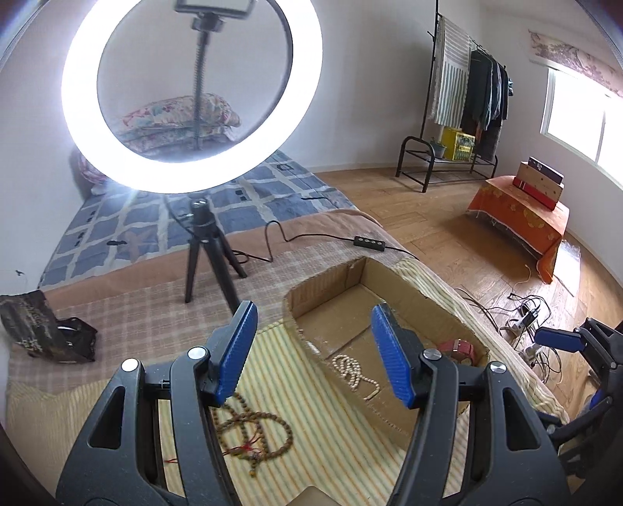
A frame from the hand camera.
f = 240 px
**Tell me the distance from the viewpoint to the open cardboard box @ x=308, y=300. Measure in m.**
~0.349 m.

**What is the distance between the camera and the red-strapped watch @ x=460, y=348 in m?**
~0.242 m.

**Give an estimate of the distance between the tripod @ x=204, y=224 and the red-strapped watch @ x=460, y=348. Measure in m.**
~0.353 m.

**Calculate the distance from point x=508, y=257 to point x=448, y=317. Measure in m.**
~1.241 m.

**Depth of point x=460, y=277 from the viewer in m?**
~0.934 m.

